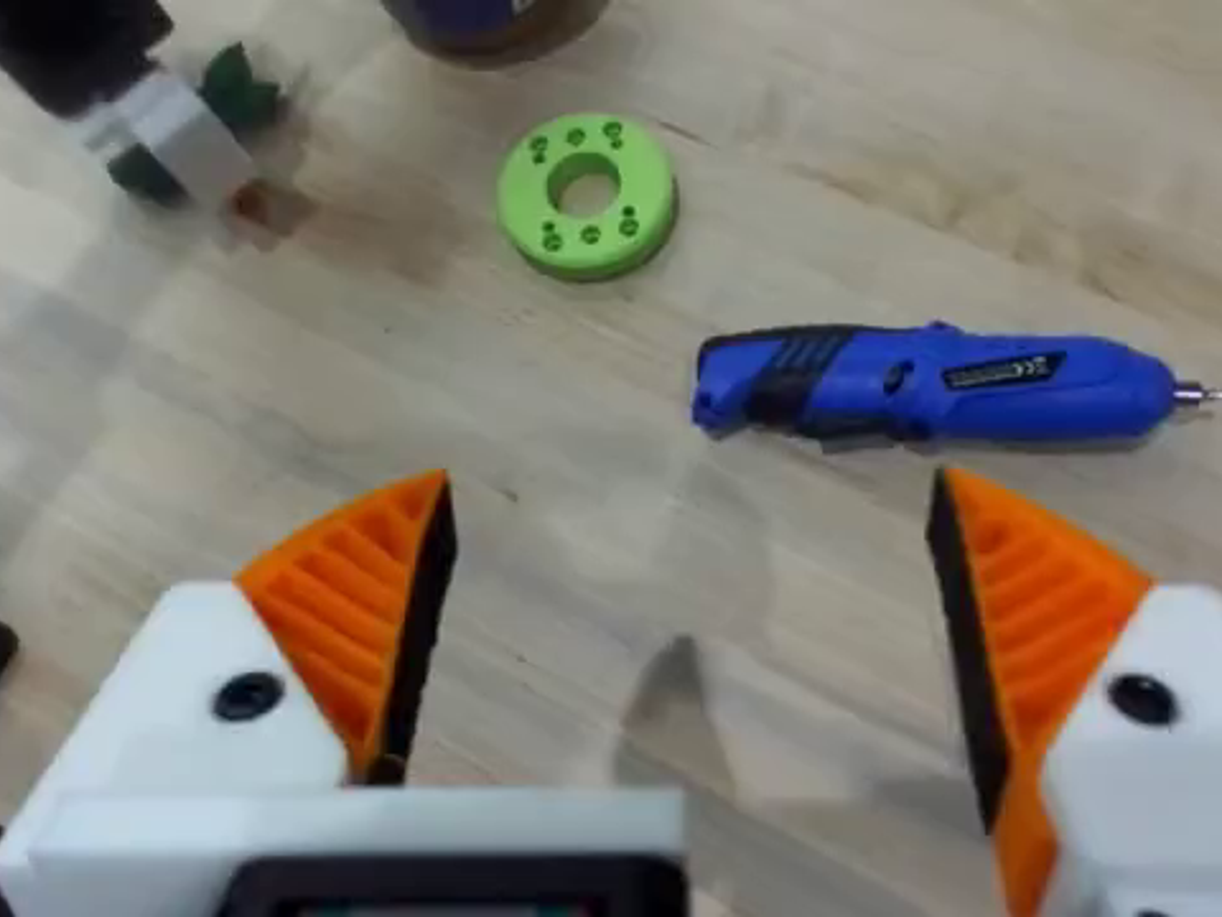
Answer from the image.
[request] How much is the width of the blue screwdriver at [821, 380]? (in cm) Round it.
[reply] Approximately 5 cm
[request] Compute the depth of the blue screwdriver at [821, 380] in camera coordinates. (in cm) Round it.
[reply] Approximately 40 cm
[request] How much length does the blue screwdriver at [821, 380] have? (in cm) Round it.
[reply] Approximately 22 cm
